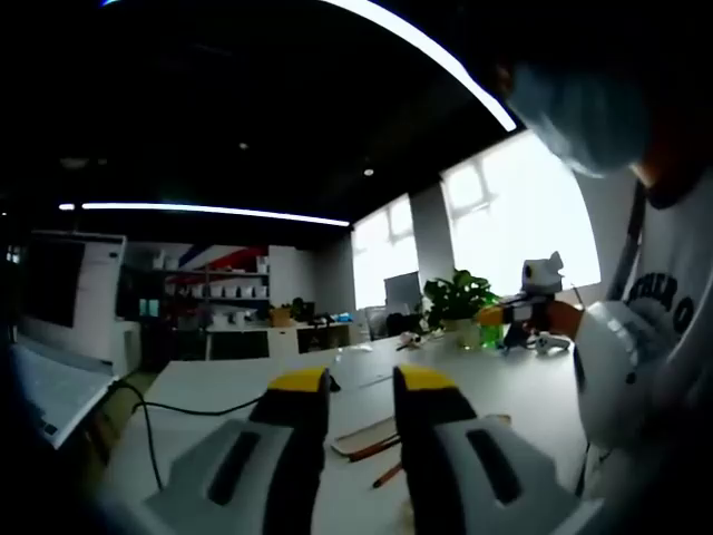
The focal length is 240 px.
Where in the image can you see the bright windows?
[524, 219]

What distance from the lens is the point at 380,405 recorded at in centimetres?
46.0

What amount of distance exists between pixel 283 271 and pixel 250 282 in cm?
88.1

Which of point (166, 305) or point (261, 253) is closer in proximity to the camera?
point (166, 305)

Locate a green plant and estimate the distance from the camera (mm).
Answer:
(457,301), 997 mm

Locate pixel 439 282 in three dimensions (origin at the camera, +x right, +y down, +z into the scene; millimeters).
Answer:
(377, 85, 1114)

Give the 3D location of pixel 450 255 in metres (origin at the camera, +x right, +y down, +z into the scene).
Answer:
(1.153, -0.126, 2.937)

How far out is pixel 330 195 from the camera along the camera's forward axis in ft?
13.100

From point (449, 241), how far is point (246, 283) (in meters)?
4.205

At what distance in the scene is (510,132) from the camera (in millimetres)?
2046

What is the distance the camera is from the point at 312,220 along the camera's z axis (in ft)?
13.657

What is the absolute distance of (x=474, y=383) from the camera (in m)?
0.496

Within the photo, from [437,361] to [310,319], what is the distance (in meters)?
2.852

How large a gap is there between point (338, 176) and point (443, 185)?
1612 mm

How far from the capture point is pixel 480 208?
260.1cm

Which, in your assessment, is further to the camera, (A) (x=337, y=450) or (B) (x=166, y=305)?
(B) (x=166, y=305)

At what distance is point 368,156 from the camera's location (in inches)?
118.90

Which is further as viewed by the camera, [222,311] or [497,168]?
[222,311]

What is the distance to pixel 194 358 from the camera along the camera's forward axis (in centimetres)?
309.7
